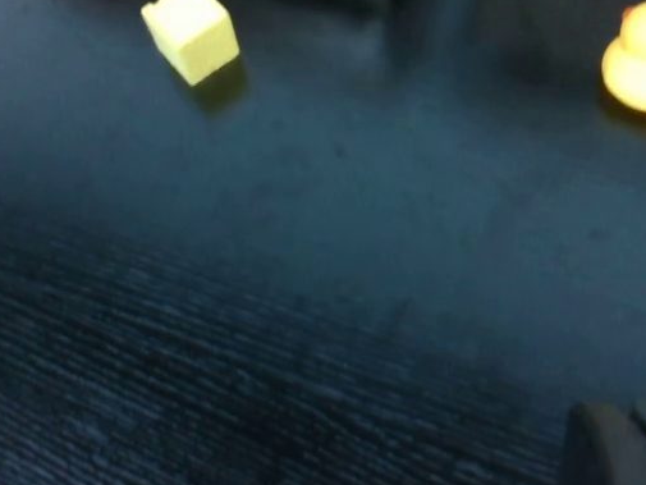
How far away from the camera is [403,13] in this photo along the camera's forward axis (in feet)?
1.486

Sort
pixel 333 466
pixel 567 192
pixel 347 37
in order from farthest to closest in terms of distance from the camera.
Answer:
1. pixel 347 37
2. pixel 567 192
3. pixel 333 466

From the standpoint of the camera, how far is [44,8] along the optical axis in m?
0.469

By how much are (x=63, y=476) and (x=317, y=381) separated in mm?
125

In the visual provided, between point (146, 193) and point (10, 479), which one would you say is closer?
point (10, 479)

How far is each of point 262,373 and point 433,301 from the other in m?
0.090

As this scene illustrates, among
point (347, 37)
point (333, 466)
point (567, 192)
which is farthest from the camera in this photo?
point (347, 37)

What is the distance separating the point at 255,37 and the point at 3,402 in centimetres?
24.2

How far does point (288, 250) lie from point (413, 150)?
0.087 meters

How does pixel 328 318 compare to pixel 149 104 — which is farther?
pixel 149 104

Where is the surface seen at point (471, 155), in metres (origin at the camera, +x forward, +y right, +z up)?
(0.413, 0.079, 0.046)

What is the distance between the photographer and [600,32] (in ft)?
1.447

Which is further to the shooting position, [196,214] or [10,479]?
[196,214]

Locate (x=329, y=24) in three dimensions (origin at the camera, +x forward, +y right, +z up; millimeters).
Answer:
(454, 4, 127)

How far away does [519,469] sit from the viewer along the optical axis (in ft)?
1.138

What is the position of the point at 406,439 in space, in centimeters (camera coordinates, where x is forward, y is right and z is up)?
(35.6, 3.8, -9.0)

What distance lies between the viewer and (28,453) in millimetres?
364

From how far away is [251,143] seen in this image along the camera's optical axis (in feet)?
1.404

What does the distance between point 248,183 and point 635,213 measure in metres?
0.198

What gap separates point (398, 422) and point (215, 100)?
207mm

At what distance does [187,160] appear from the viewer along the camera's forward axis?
42.6 centimetres

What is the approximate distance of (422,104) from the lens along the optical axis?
1.404 ft

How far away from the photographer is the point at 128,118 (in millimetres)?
438
